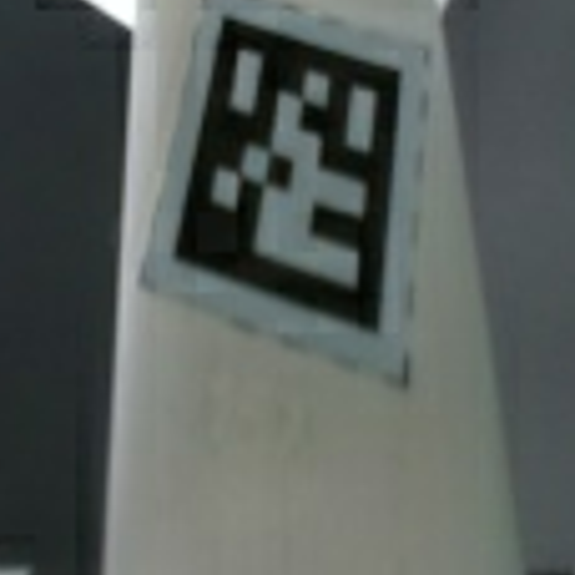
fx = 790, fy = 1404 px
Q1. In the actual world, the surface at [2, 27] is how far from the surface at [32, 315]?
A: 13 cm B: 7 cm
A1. B

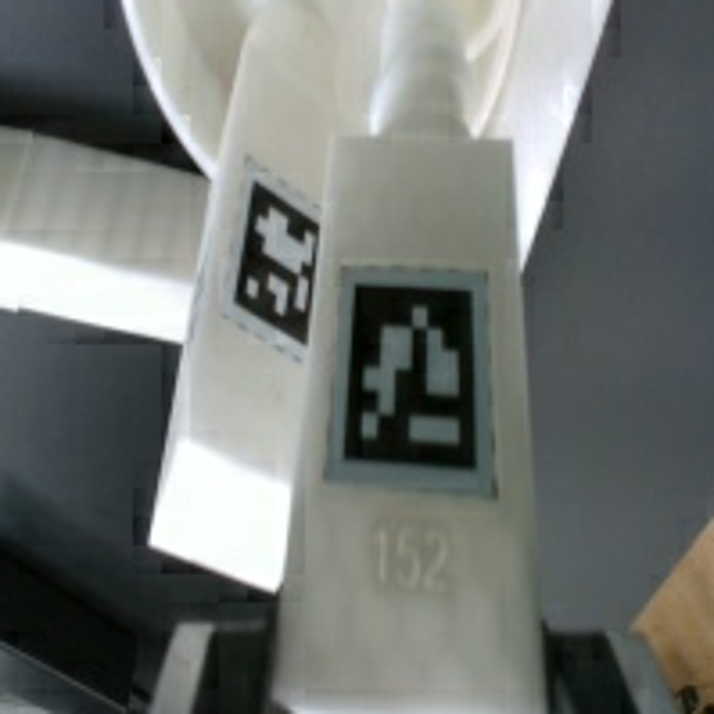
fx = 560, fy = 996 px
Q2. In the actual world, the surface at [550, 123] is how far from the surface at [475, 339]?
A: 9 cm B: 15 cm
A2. A

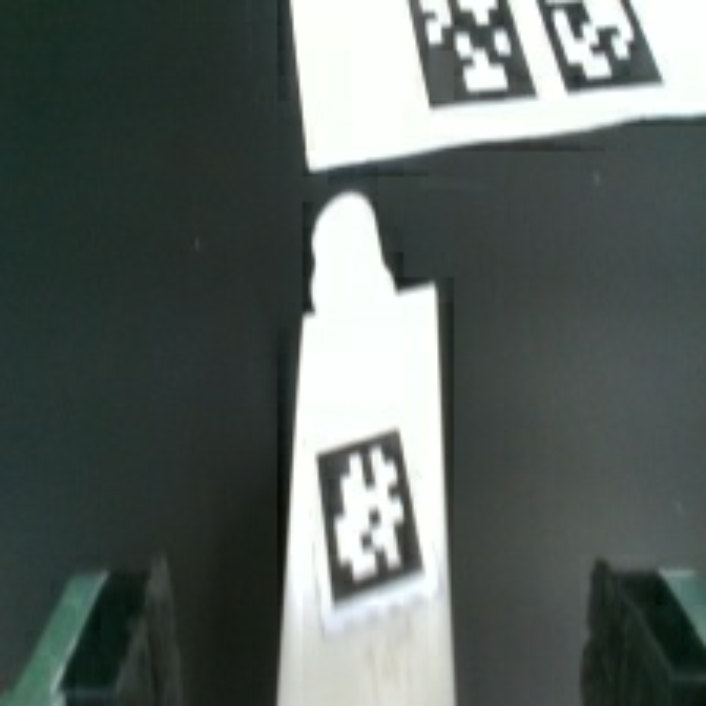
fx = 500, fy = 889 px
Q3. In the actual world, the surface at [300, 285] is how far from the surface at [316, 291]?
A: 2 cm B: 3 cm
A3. B

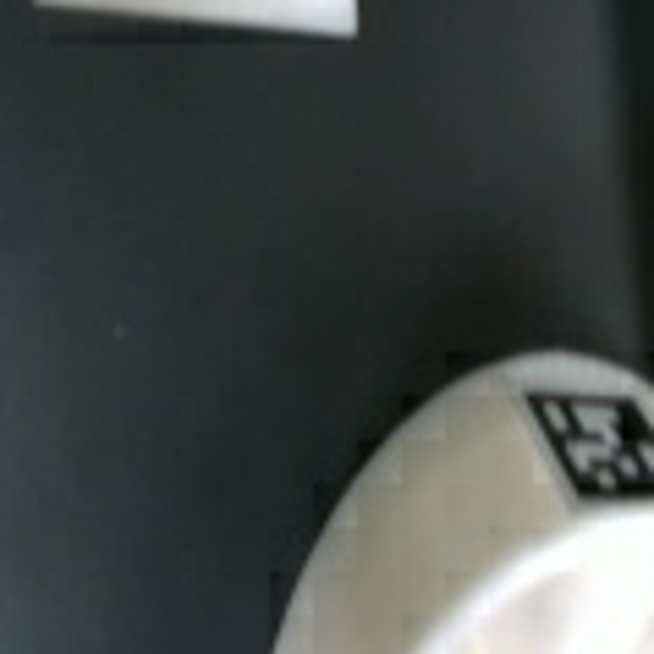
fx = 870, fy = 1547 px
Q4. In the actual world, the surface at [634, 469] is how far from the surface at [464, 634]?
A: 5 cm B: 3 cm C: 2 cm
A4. B

